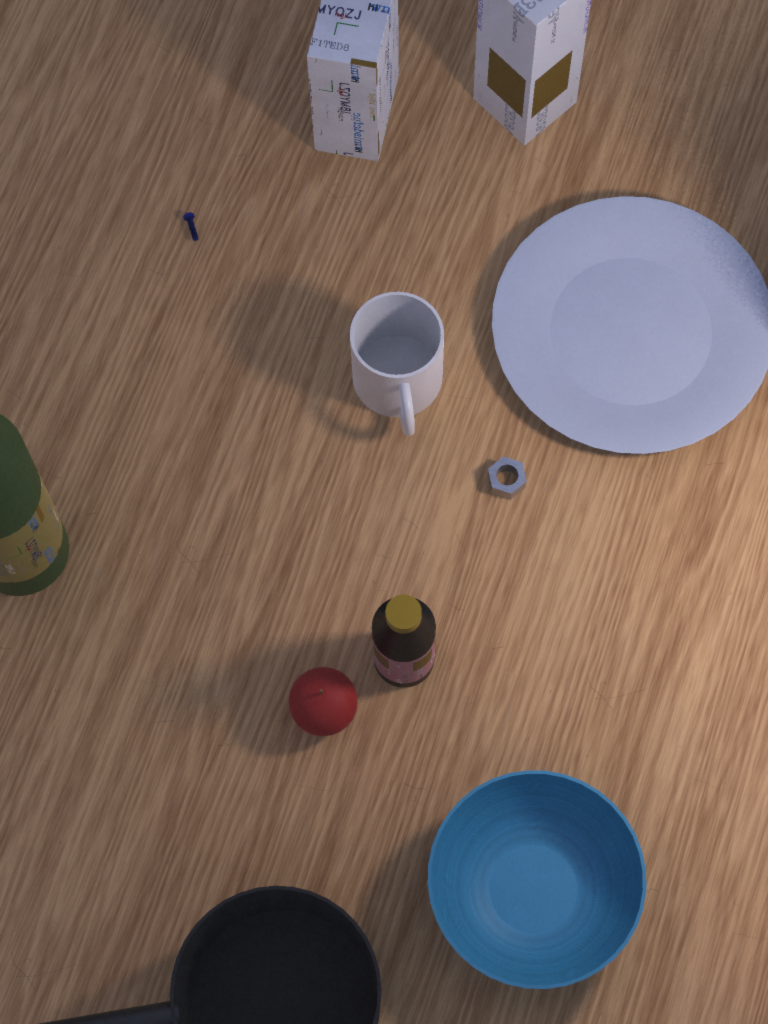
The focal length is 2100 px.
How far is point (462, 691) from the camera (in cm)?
186.6
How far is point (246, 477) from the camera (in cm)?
193.6
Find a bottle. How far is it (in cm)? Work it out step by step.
Position in the image: (403, 641)
Endpoints: (372, 641), (434, 641)
Apparent size = 434 - 372 = 62 px
Physical size ~ 5.2 cm
Distance = focal length * physical size / apparent size = 2100 * 5.2 / 62 = 176.1 cm
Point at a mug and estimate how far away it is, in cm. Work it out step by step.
Position in the image: (397, 350)
Endpoints: (397, 292), (397, 416)
Apparent size = 416 - 292 = 124 px
Physical size ~ 11.8 cm
Distance = focal length * physical size / apparent size = 2100 * 11.8 / 124 = 199.8 cm
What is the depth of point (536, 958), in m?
1.773
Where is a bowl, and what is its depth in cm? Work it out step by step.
Position in the image: (537, 879)
Endpoints: (537, 770), (537, 988)
Apparent size = 988 - 770 = 218 px
Physical size ~ 18.1 cm
Distance = focal length * physical size / apparent size = 2100 * 18.1 / 218 = 174.4 cm
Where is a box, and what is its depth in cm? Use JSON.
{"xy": [353, 75], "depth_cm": 190.4}
